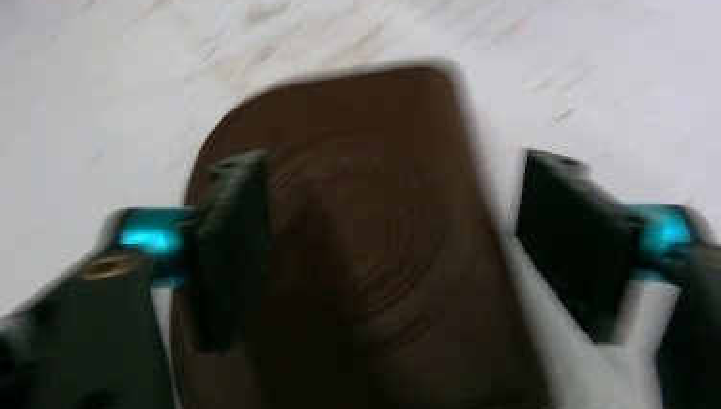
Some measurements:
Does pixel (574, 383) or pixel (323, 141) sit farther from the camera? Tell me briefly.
Of pixel (574, 383) and pixel (323, 141), the one farther from the camera is pixel (323, 141).
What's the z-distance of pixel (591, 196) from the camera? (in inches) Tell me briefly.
Looking through the camera, pixel (591, 196) is about 3.1 inches away.
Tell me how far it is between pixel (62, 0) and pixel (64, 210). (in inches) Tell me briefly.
Measured point to point, pixel (62, 0) and pixel (64, 210) are 7.0 inches apart.
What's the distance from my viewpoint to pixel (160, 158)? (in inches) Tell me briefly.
Measured from the camera, pixel (160, 158) is 6.7 inches away.
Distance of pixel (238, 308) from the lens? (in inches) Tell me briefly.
The z-distance from the camera to pixel (238, 308) is 3.3 inches.
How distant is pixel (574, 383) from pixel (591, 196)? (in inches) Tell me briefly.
Straight-line distance, pixel (591, 196) to pixel (574, 383): 1.9 inches.
